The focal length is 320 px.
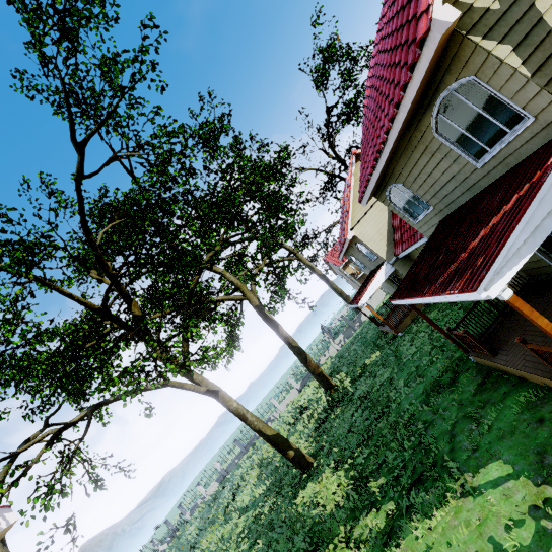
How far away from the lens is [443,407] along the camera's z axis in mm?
9620

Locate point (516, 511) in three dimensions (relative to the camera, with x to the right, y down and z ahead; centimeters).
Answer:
(405, 396, 527)

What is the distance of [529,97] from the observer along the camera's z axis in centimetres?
521

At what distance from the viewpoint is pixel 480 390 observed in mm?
8680

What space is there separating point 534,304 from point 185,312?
44.8 ft

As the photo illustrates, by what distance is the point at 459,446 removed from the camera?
7.77m

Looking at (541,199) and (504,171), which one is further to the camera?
(504,171)

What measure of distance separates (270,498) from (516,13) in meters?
21.0

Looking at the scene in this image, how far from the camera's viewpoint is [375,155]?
9.35 m

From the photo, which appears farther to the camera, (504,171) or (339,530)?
(339,530)

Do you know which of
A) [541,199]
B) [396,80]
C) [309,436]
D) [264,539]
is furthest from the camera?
[309,436]

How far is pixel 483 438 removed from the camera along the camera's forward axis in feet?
23.8

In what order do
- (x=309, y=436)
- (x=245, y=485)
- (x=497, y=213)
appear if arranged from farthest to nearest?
(x=245, y=485) > (x=309, y=436) > (x=497, y=213)

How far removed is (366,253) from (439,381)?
11.9m

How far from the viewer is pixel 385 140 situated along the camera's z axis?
8331mm

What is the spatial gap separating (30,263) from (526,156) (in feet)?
65.5

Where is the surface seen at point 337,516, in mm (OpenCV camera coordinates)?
(1905, 7405, 9899)

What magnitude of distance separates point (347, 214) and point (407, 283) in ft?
36.8

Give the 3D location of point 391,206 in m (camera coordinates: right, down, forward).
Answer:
(4.59, -2.75, 12.67)

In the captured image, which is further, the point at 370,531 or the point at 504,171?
the point at 370,531

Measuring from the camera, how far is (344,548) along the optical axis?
347 inches

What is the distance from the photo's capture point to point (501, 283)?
15.7 ft

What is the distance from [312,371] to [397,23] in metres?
21.0
